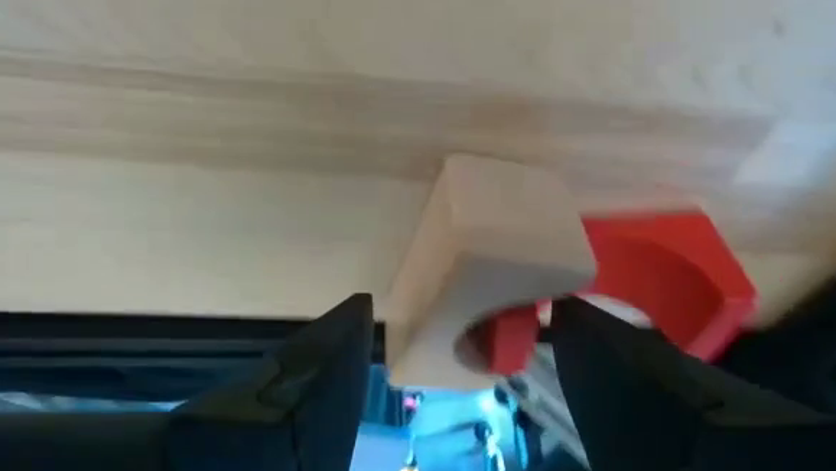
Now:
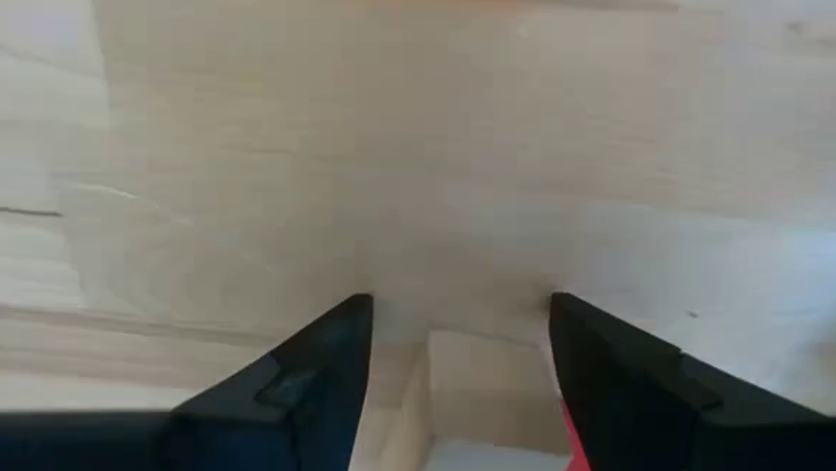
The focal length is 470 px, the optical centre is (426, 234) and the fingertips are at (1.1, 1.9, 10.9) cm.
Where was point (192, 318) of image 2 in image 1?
[126, 54]
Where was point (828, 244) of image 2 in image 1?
out of view
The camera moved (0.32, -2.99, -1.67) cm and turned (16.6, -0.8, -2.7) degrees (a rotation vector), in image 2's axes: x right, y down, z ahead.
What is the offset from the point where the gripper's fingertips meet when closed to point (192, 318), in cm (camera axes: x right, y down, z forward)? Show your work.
Same point in image 1: (126, 54)
Lens distortion: small
Without the rotation = (126, 54) rotated by (-16.6, 0.8, 2.7) degrees = (160, 187)
Shift in y = 187 - 318 = -131 px
Pixels from centre = 187 - 234 = -47 px
Depth = (focal length * move down - pixels from centre * move ahead) / shift = (470 * (-2.99) - (-47) * (-1.67)) / (-131) = (-1405.3 - 78.49) / (-131) = -1483.79 / (-131) = 11.3 cm
Right of the camera = (x - centre x) * depth / focal length = (192 - 426) * 11.3 / 470 = -5.6 cm
Down from the camera = (y - centre y) * depth / focal length = (318 - 234) * 11.3 / 470 = 2.0 cm
Offset = (right, down, depth) - fingertips = (-5.6, 2.0, 11.3) - (1.1, 1.9, 10.9) = (-6.7, 0.1, 0.4) cm
Between the fingers? no
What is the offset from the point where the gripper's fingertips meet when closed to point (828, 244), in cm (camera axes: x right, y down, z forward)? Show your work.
Same point in image 1: out of view, so can't triangulate
Estimated depth: about 10.1 cm
Right of the camera: about 8.8 cm
Down from the camera: about 0.2 cm
Offset = (right, down, depth) - fingertips = (8.8, 0.2, 10.1) - (1.1, 1.9, 10.9) = (7.7, -1.7, -0.8) cm
Between the fingers? no
